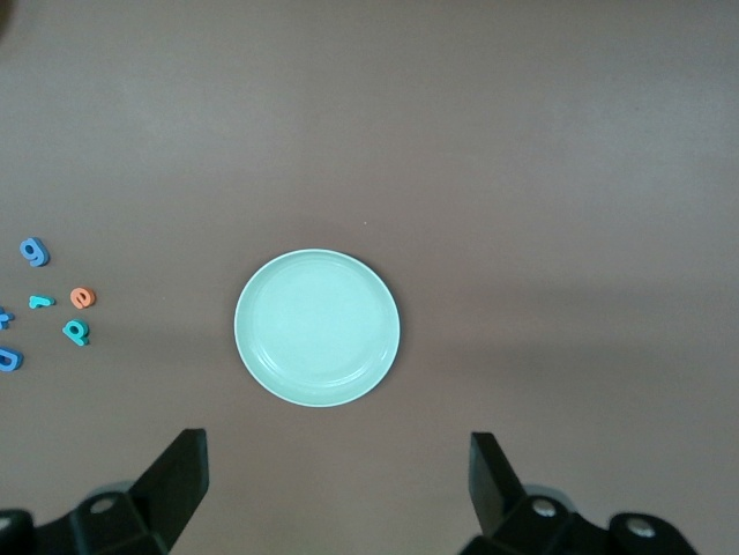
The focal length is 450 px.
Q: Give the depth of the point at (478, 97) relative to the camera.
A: approximately 50.0 centimetres
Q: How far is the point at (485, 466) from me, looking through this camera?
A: approximately 12.7 centimetres
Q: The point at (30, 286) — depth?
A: approximately 56.0 centimetres
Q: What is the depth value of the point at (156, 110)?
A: approximately 51.2 centimetres
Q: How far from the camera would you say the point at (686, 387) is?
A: approximately 56.5 centimetres
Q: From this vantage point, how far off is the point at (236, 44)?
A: approximately 49.5 centimetres
